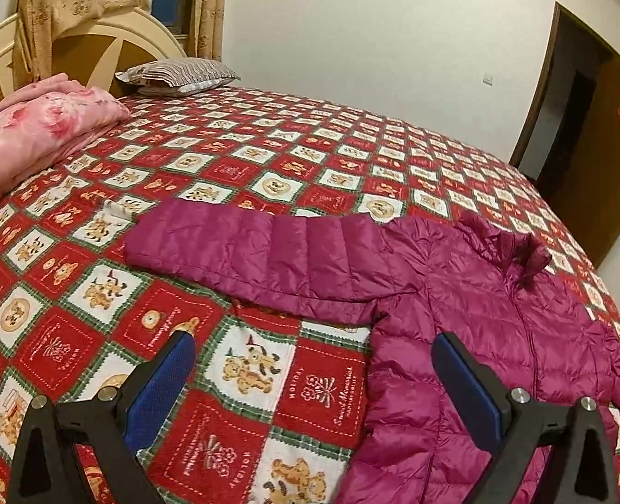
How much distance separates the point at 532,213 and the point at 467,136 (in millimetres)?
1458

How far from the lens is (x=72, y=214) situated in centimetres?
33.5

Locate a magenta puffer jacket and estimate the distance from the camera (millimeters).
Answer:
(472, 315), 290 millimeters

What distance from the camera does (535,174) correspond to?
9.600 ft

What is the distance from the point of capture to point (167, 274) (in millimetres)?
283

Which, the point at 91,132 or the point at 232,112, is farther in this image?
the point at 232,112

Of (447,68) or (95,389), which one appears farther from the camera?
(447,68)

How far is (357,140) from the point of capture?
758 millimetres

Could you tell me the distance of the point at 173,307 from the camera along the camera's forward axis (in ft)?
0.845

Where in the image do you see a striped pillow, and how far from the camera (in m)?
[180,74], 0.929 m

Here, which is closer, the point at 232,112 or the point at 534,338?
the point at 534,338

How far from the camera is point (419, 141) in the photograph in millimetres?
936

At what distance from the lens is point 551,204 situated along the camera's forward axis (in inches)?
79.17

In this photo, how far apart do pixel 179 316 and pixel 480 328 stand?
0.319 meters

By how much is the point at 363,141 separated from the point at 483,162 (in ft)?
1.786

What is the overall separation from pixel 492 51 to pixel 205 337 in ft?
7.529

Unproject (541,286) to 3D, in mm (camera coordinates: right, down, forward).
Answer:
(380, 58, 356)

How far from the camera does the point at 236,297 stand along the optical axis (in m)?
0.284

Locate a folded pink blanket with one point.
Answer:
[31, 130]

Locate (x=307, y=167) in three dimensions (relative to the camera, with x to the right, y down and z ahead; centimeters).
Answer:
(-0.5, -17.0, 56.3)
